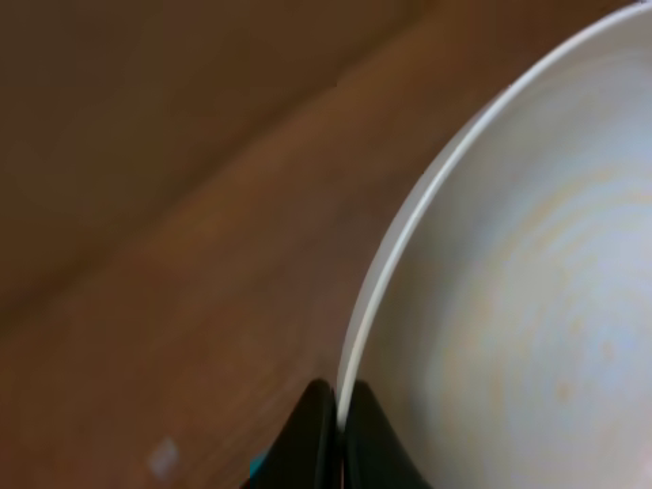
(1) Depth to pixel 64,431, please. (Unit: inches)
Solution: 16.9 in
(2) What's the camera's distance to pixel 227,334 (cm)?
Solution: 40.3 cm
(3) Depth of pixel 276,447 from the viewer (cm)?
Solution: 6.5 cm
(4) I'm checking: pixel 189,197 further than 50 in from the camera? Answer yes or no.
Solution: no
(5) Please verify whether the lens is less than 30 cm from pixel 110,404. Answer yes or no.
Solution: no
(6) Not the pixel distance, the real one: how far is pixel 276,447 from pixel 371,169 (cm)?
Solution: 37.7 cm
